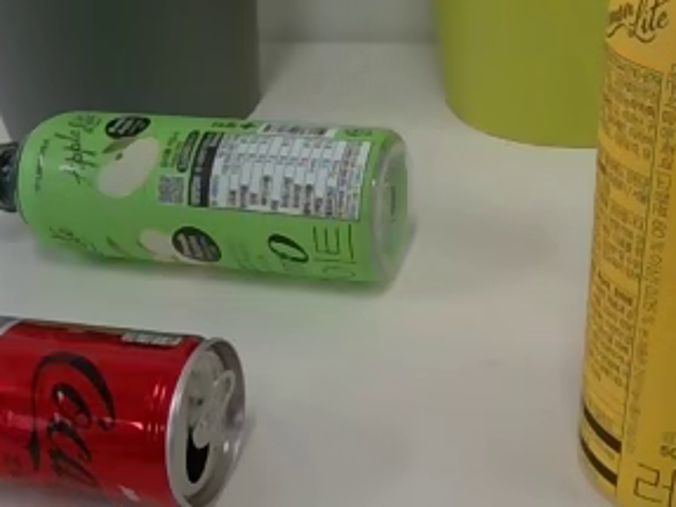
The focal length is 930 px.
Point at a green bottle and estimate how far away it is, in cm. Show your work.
Pixel: (224, 194)
Opposite edges: (178, 259), (188, 118)
Apparent size = √((188 - 178)² + (259 - 118)²) = 141 px
Real size ≈ 6.0 cm
Depth = focal length · real size / apparent size = 930 · 6.0 / 141 = 39.6 cm
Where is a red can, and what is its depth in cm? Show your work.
Pixel: (161, 418)
Opposite edges: (51, 486), (69, 324)
Apparent size = √((69 - 51)² + (486 - 324)²) = 163 px
Real size ≈ 4.9 cm
Depth = focal length · real size / apparent size = 930 · 4.9 / 163 = 28.0 cm
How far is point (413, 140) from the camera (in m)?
0.523
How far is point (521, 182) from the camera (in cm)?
47.1
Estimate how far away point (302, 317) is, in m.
0.379
